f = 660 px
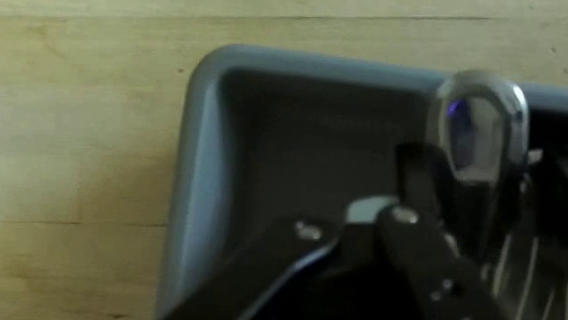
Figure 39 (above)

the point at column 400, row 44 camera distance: 21 cm
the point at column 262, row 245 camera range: 12 cm
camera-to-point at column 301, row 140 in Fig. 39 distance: 21 cm
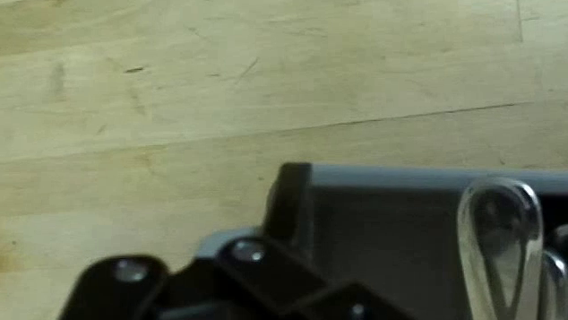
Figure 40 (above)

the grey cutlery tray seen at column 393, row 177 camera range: 21 cm
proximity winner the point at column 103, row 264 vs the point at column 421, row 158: the point at column 103, row 264
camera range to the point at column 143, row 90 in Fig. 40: 28 cm
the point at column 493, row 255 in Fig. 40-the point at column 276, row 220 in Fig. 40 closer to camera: the point at column 276, row 220 in Fig. 40
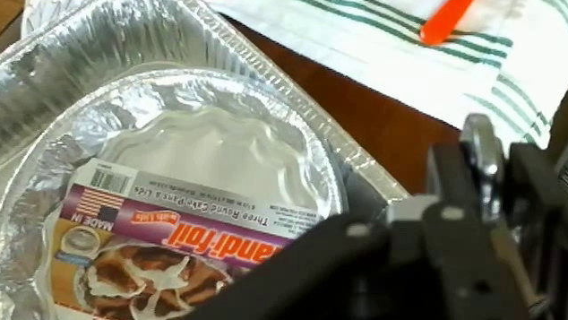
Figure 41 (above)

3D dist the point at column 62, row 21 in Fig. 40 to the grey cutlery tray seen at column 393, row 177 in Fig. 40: 17 cm
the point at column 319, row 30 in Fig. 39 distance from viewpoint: 22 cm
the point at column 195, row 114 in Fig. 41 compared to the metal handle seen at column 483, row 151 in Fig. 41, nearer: the metal handle seen at column 483, row 151 in Fig. 41
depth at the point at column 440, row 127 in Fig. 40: 24 cm
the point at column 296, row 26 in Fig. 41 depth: 53 cm
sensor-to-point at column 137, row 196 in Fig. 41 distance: 47 cm
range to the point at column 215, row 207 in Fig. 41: 45 cm
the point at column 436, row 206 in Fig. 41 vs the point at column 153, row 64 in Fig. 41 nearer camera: the point at column 436, row 206 in Fig. 41
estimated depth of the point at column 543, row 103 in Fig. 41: 50 cm
